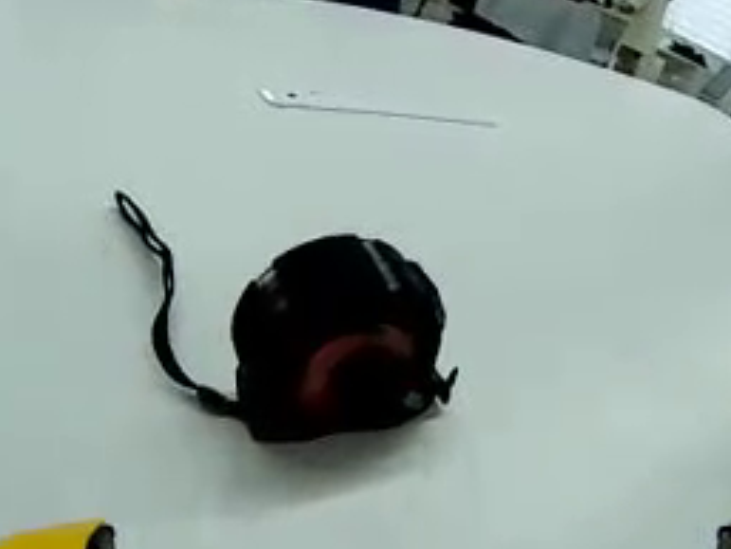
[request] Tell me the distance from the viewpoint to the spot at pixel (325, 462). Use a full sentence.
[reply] The camera depth at the spot at pixel (325, 462) is 9.8 inches.
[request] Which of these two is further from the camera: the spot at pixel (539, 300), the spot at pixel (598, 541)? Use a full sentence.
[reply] Of the spot at pixel (539, 300) and the spot at pixel (598, 541), the more remote from the camera is the spot at pixel (539, 300).
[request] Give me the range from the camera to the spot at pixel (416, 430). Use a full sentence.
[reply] Judging by eye, the spot at pixel (416, 430) is 11.0 inches from the camera.
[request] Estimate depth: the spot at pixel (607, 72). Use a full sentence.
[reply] From the lens, the spot at pixel (607, 72) is about 59.7 inches away.
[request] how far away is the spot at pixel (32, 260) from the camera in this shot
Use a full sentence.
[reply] Looking through the camera, the spot at pixel (32, 260) is about 11.8 inches away.
